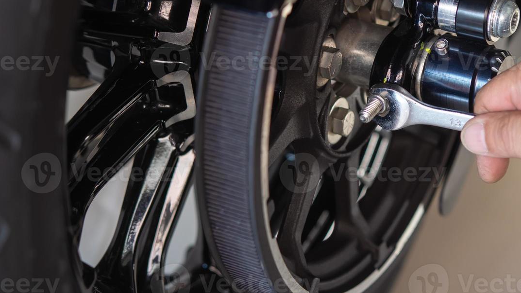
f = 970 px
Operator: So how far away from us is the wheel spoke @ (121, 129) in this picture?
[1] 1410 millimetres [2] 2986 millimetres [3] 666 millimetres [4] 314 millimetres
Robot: [3] 666 millimetres
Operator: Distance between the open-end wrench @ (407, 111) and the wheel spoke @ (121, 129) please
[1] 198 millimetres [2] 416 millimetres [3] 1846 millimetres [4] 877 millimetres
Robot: [1] 198 millimetres
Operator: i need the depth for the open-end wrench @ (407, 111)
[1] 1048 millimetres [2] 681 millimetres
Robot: [2] 681 millimetres
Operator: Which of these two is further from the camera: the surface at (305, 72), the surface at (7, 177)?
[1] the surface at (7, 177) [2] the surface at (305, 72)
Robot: [2] the surface at (305, 72)
